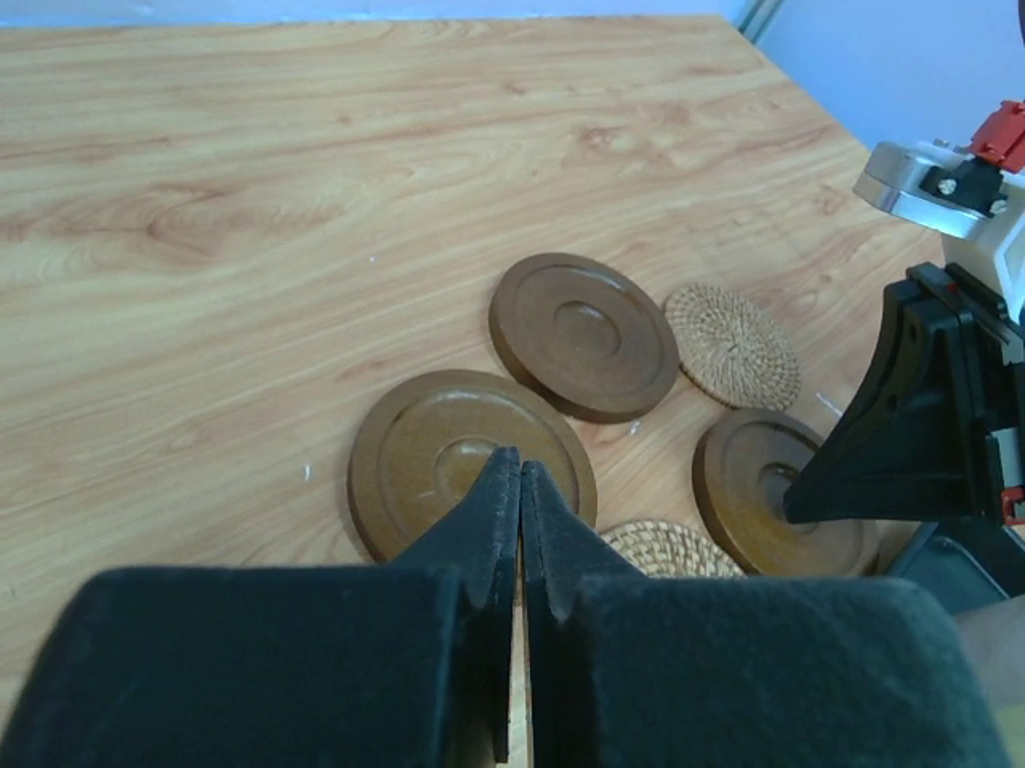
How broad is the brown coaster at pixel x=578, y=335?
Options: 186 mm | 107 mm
107 mm

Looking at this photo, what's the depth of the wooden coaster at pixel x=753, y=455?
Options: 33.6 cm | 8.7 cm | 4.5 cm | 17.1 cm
33.6 cm

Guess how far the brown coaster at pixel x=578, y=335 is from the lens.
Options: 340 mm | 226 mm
340 mm

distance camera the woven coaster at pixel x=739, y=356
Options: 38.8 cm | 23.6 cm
38.8 cm

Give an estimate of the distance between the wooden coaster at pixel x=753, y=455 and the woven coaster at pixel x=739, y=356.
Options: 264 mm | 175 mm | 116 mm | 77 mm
77 mm

